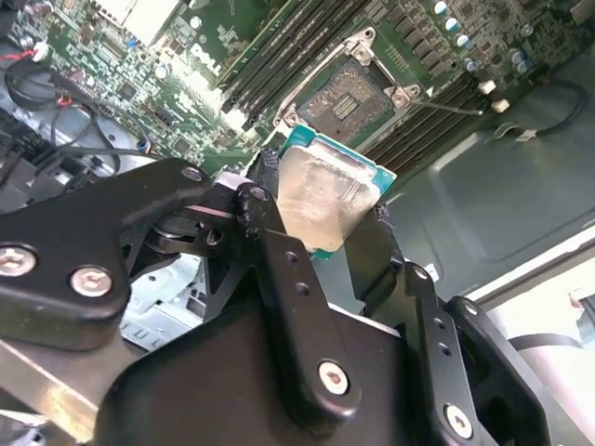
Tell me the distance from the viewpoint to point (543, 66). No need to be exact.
Estimated at 27 cm.

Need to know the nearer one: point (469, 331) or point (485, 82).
It looks like point (469, 331) is nearer.

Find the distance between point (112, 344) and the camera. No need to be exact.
Somewhere near 6 cm.

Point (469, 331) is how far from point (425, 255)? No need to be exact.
Estimated: 16 cm.

